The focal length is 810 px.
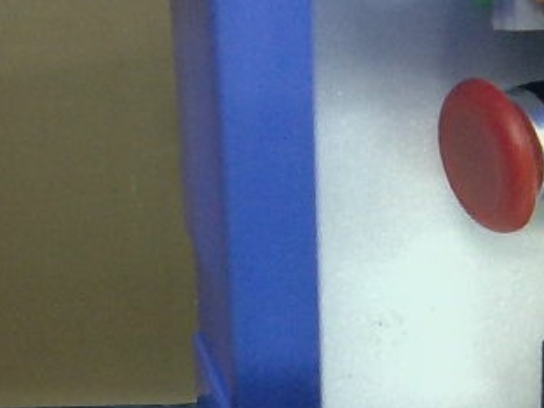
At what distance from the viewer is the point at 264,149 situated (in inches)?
3.16

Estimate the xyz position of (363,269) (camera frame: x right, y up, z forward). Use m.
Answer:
(0.025, -0.018, 0.220)

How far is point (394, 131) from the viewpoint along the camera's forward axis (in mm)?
212

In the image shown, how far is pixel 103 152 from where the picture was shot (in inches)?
13.14

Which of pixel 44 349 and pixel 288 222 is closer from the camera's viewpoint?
pixel 288 222

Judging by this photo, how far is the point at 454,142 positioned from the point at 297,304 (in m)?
0.131

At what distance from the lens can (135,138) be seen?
333 millimetres

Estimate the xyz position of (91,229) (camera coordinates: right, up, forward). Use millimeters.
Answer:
(-77, -11, 342)

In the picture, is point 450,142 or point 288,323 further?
point 450,142

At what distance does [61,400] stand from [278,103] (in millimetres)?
314

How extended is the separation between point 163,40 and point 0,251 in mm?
114

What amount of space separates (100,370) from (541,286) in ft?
0.679

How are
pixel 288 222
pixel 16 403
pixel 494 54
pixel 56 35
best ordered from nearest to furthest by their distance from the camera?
pixel 288 222, pixel 494 54, pixel 56 35, pixel 16 403

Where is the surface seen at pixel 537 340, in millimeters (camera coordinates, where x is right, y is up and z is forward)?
(75, -38, 233)

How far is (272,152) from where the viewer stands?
0.081 m

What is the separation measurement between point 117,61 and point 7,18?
47 mm

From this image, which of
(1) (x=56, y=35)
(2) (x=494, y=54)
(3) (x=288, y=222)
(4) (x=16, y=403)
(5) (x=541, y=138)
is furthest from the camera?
(4) (x=16, y=403)

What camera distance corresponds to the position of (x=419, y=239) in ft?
0.723

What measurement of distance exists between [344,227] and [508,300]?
0.052 meters

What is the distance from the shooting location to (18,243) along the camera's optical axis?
1.118 ft

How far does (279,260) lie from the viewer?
8.4cm

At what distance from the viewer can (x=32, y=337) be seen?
35.3 cm

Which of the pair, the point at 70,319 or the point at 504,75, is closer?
the point at 504,75
